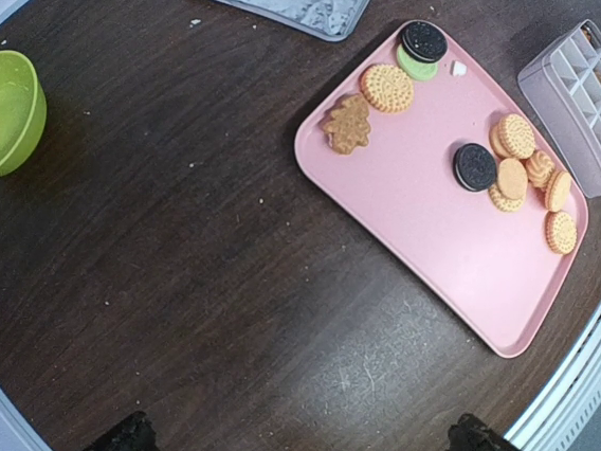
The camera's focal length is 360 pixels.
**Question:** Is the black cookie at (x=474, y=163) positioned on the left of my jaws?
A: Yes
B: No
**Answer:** B: No

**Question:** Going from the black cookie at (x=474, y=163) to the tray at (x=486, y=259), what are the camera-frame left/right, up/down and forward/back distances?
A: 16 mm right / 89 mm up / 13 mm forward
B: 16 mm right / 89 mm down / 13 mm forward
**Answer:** B: 16 mm right / 89 mm down / 13 mm forward

